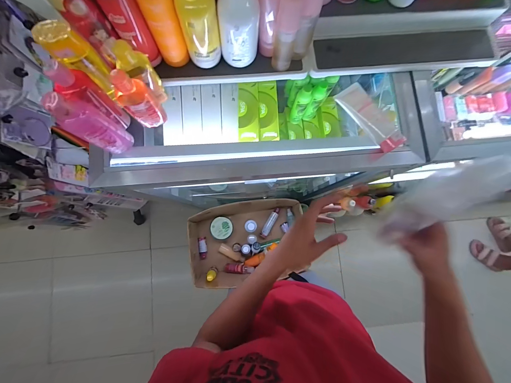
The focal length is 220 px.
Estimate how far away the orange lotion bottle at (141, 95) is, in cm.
34.2
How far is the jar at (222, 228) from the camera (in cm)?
96.7
